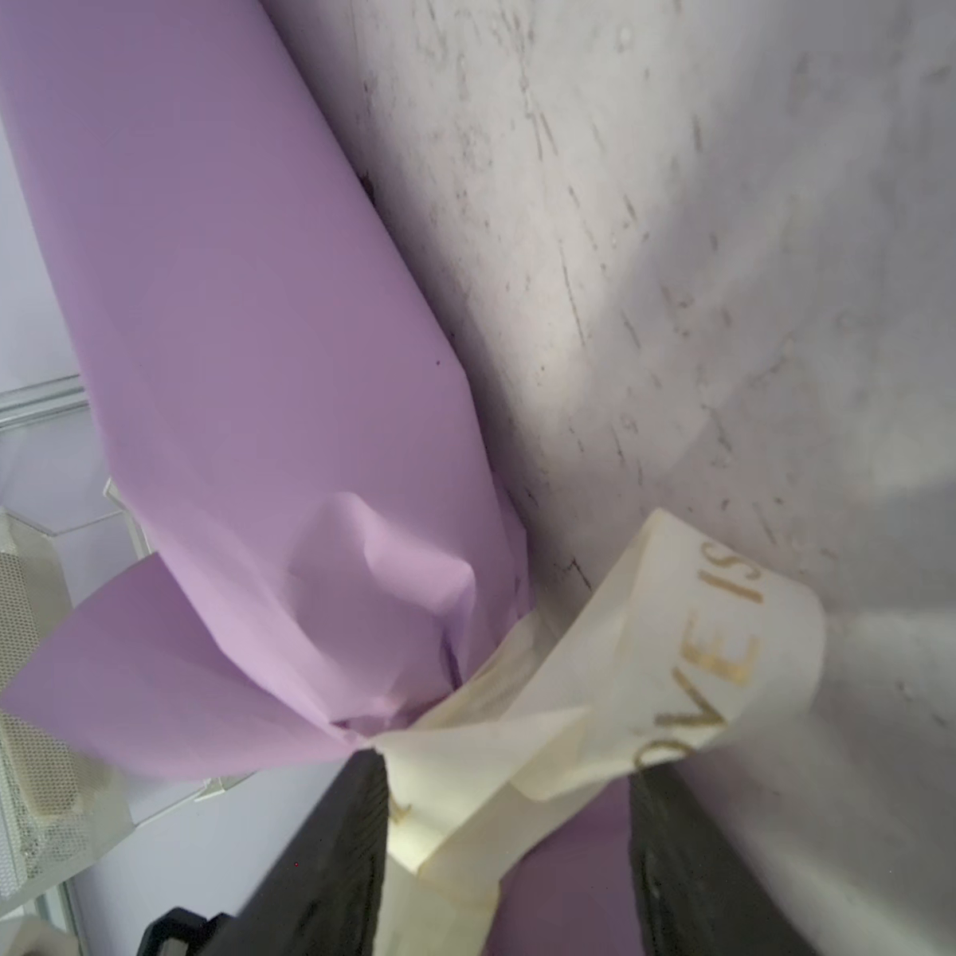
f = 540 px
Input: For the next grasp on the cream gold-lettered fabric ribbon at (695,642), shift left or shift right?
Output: right
